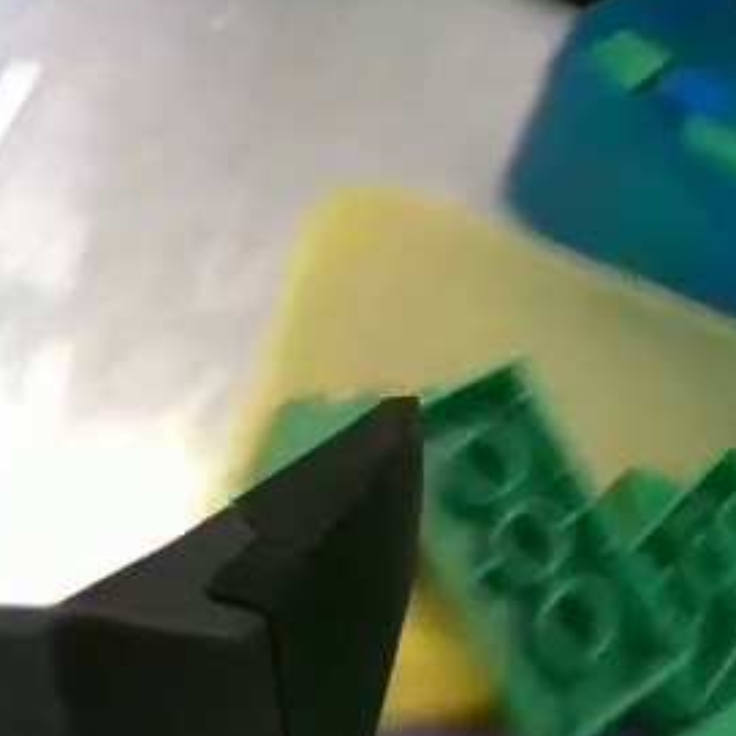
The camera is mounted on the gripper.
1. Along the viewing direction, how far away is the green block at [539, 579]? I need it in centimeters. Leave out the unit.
15.6
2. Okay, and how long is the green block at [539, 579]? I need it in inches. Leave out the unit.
2.5
